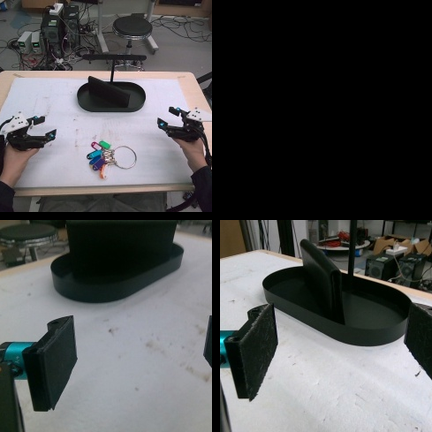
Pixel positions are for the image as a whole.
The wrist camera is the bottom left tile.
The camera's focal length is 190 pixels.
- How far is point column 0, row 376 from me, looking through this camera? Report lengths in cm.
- 6.3 centimetres
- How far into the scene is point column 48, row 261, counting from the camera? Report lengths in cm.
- 45.6 centimetres
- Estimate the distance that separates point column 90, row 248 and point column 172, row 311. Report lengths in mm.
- 171 millimetres
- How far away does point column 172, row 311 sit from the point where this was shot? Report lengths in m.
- 0.270 metres
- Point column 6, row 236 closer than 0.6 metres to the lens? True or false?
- false
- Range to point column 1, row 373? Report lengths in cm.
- 6.5 centimetres
